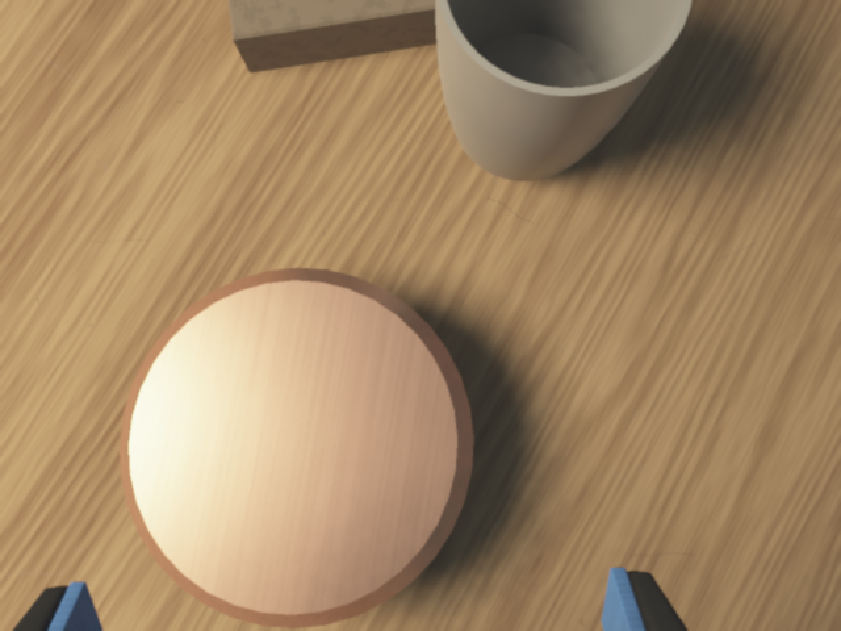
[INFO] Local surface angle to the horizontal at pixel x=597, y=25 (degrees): 84
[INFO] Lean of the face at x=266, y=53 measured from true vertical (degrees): 0
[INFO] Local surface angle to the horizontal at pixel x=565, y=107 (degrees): 90
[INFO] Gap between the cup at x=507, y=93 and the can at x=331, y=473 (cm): 4.5
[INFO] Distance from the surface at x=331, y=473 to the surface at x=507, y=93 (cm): 9.3
